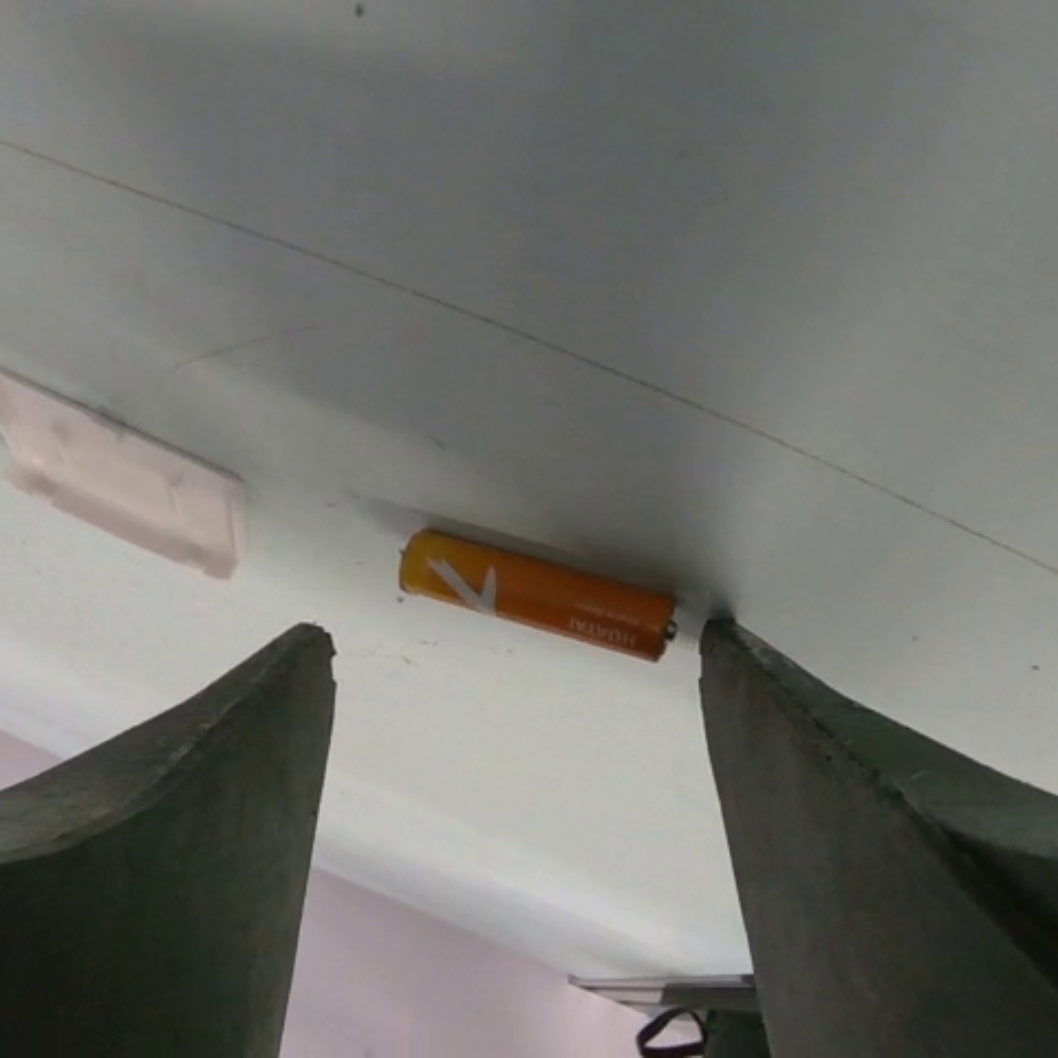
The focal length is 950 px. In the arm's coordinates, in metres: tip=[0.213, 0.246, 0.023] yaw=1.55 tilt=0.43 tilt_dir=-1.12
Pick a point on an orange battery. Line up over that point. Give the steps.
Orange battery: pixel (466, 574)
Where the gripper would land: (527, 625)
Gap right in the image ≈ -0.011 m
Gap up in the image ≈ 0.007 m
Image right, in the arm's axes = (cos(yaw), sin(yaw)) = (cos(1.55), sin(1.55)) = (0.021, 1.000)
Image up, in the arm's axes = (-sin(yaw), cos(yaw)) = (-1.000, 0.021)
Move = gap right × image right + gap up × image up = -0.011 × (0.021, 1.000) + 0.007 × (-1.000, 0.021) = (-0.007, -0.011) m
Target = tip + move = (0.213, 0.246) + (-0.007, -0.011) = (0.206, 0.235) m
Length of the move = √((-0.007)² + (-0.011)²) = 0.013 m
Lined up already (within 0.02 m)? 0.013 < 0.02, so yes
